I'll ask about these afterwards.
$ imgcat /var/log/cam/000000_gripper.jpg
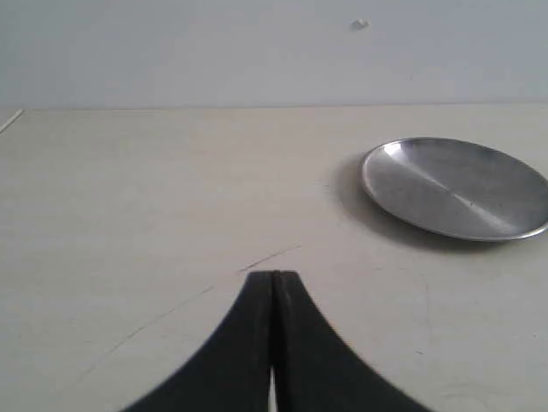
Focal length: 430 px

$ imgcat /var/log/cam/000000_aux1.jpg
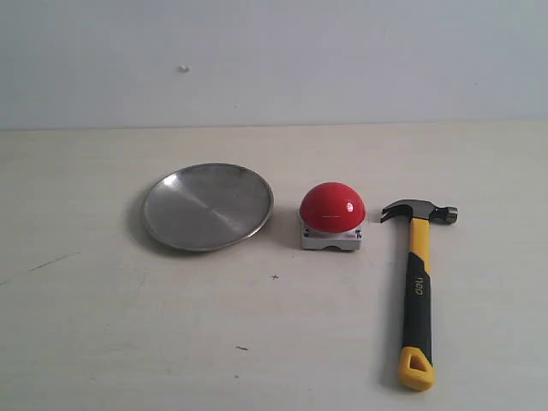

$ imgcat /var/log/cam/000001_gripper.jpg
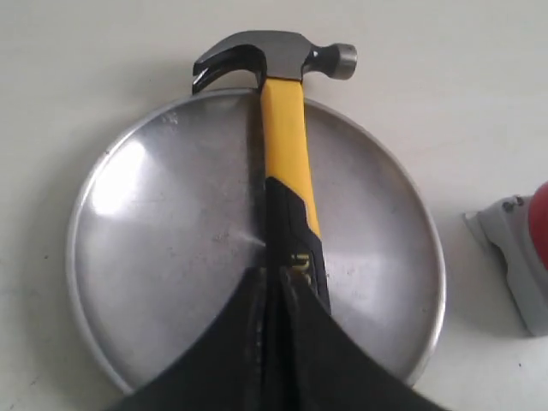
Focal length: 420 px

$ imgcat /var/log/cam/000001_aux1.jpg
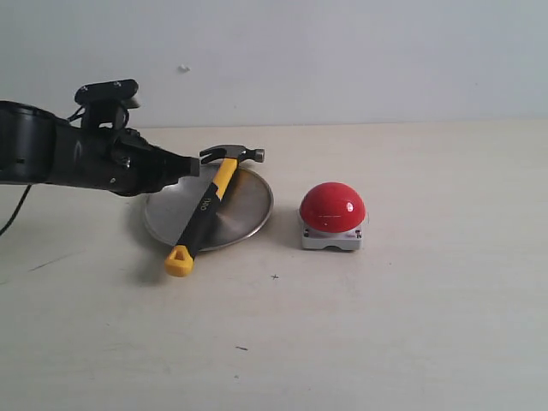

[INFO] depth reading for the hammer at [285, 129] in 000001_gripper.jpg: 22.9 cm
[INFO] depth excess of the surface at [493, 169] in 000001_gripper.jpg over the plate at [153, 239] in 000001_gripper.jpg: 8.1 cm
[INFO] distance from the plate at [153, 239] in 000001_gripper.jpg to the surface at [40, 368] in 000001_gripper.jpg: 7.3 cm
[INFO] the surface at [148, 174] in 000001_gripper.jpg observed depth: 22.8 cm
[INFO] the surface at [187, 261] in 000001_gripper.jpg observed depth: 21.8 cm
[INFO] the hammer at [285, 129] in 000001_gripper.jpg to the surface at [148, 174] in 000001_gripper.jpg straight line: 7.8 cm
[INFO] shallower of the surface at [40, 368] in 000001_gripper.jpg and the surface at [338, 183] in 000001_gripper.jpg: The surface at [40, 368] in 000001_gripper.jpg
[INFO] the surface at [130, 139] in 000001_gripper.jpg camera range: 22.6 cm
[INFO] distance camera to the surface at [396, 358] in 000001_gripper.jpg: 21.3 cm
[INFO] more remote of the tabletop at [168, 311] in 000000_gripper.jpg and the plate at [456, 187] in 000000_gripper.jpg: The plate
